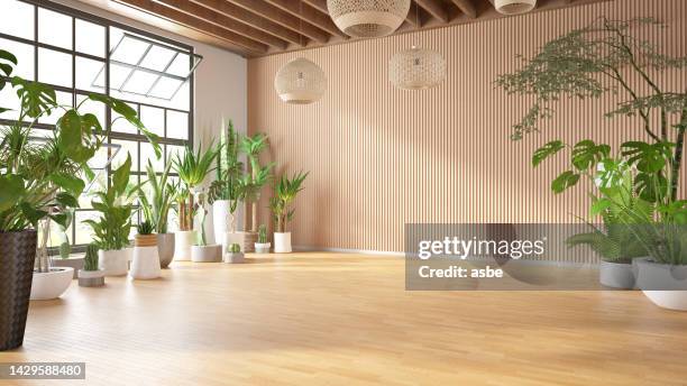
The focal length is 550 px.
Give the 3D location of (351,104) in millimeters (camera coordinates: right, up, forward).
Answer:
(144, 1505, 9461)

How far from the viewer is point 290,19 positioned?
879 centimetres

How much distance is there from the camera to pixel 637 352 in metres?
3.31

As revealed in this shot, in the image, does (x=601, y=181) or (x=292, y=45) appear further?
(x=292, y=45)

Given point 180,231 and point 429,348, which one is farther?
point 180,231

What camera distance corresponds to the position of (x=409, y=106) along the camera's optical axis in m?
8.97

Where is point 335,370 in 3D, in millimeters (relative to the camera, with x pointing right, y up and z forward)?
(-45, -948, 2951)

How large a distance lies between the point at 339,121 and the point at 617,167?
203 inches

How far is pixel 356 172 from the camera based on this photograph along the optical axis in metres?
9.45

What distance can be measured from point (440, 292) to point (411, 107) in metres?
4.19

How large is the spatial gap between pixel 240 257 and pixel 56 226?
2440mm

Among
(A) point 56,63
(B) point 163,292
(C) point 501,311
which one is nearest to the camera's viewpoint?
(C) point 501,311

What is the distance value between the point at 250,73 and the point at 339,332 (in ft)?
25.0

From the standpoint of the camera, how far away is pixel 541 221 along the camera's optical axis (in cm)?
787

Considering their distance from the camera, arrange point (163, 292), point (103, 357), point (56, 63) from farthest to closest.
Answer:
point (56, 63) > point (163, 292) > point (103, 357)

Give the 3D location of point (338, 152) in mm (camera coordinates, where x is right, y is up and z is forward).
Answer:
(-88, 712, 9633)

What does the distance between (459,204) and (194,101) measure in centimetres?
468

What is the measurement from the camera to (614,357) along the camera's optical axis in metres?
3.20

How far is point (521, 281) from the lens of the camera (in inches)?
248

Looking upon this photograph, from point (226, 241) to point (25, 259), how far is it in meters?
5.50

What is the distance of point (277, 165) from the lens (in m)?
10.2

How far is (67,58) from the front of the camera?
7371 mm

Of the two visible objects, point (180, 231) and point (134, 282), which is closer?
point (134, 282)
